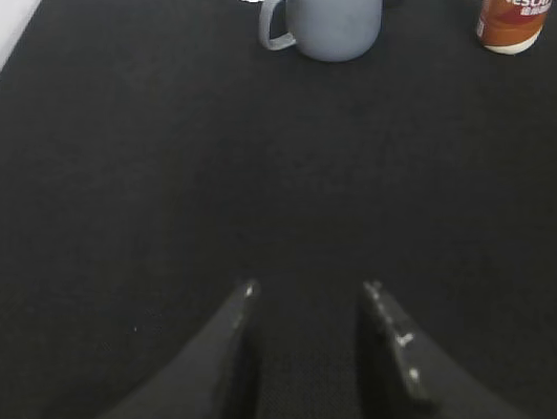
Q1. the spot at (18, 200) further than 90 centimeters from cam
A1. no

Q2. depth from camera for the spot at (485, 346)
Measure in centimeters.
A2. 29.9 centimeters

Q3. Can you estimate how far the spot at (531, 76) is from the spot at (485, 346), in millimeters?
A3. 277 millimeters

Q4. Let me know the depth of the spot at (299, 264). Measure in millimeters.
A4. 339 millimeters

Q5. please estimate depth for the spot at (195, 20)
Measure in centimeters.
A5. 53.3 centimeters

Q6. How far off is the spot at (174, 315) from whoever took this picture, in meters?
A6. 0.319 meters

